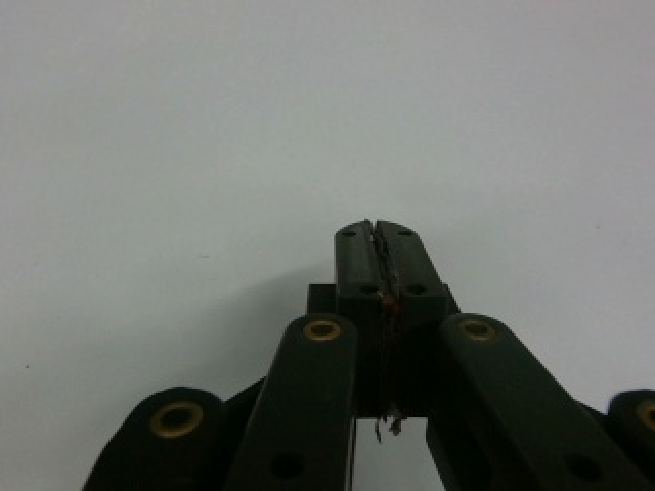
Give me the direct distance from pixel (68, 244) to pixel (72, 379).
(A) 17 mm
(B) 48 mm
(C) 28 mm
B
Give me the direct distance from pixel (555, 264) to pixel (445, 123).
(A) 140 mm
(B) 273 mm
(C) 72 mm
C
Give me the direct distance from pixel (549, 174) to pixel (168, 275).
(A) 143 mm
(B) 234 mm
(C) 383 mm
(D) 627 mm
A
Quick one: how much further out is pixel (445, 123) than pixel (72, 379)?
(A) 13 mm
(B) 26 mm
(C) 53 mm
C
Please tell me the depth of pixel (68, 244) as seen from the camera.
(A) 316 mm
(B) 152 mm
B
